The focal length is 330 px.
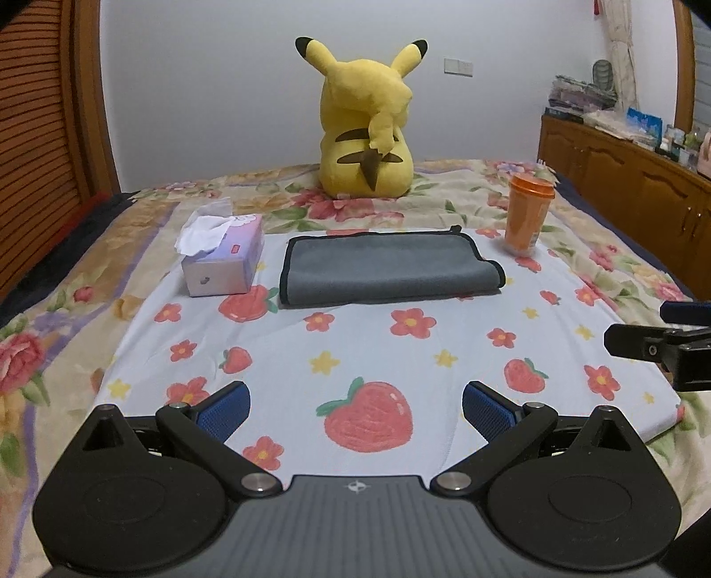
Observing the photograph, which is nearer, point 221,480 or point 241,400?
point 221,480

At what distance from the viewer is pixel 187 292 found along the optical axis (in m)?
0.422

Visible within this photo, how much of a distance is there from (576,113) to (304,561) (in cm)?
205.6

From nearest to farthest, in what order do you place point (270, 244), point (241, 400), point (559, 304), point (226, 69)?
point (241, 400)
point (559, 304)
point (270, 244)
point (226, 69)

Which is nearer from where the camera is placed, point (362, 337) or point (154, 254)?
point (362, 337)

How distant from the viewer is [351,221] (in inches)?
25.93

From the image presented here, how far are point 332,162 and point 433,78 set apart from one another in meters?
1.197

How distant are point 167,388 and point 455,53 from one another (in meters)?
1.896

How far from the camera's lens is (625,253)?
591 millimetres

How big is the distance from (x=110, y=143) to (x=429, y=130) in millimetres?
1802

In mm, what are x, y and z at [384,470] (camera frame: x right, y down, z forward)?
(20, 126, 234)

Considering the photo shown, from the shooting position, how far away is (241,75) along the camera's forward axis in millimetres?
1268

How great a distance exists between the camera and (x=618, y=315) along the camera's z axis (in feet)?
1.279

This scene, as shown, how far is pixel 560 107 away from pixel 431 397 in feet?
6.583

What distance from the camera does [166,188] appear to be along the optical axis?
0.837 m

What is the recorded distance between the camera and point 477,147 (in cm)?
167.1

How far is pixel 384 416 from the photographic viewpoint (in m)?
0.276

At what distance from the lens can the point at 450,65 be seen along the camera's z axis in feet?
4.458

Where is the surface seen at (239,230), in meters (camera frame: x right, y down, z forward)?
(-0.170, -0.111, 0.445)

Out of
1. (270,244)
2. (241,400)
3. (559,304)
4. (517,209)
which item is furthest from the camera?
(270,244)

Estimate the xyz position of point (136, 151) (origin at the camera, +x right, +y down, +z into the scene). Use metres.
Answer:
(-1.239, -0.870, 1.382)

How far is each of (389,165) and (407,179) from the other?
68 millimetres

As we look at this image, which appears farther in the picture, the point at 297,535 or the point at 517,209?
the point at 517,209
